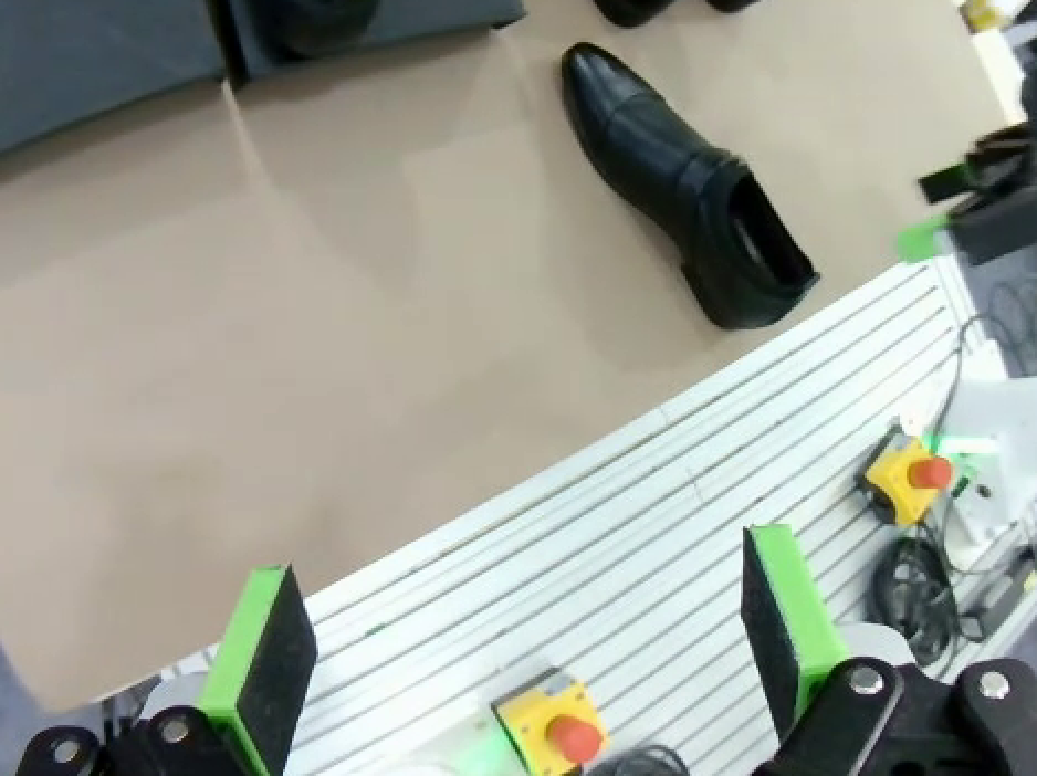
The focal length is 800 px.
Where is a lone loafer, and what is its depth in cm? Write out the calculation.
Position in the image: (688, 193)
Edges: (577, 45), (782, 314)
Size in pixels = √((782 − 577)² + (314 − 45)²) = 338 px
Actual size ≈ 26.9 cm
Distance from the camera = focal length × actual size / size in pixels = 800 × 26.9 / 338 = 63.7 cm
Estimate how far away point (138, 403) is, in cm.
49.2
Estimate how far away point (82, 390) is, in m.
0.479
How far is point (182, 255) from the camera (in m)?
0.516
